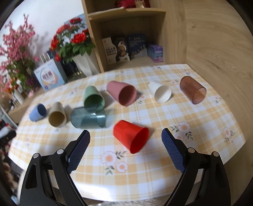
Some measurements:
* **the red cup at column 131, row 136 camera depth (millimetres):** 182
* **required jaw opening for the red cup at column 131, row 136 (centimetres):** 5
